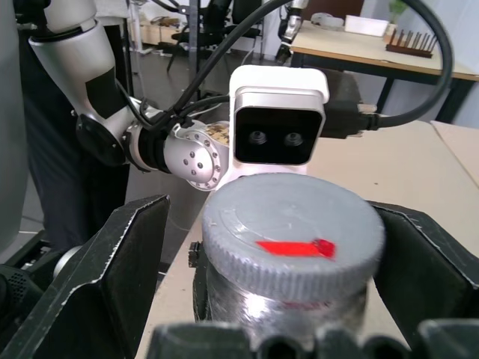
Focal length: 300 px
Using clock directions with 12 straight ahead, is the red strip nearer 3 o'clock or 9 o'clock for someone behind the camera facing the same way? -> 3 o'clock.
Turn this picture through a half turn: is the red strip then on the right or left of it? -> Left.
